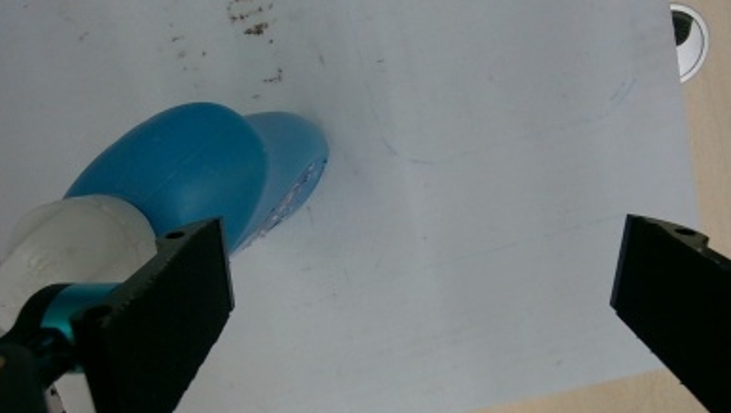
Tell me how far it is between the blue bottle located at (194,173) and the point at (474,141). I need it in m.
Just about 0.204 meters.

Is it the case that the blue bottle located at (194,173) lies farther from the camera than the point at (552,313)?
no

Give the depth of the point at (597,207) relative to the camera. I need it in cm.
28.7 centimeters from the camera.

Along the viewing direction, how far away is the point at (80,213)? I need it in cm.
10.4 centimeters.

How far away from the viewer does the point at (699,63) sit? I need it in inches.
Maybe 10.9 inches.

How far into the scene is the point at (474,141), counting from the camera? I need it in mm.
It's about 283 millimeters away.

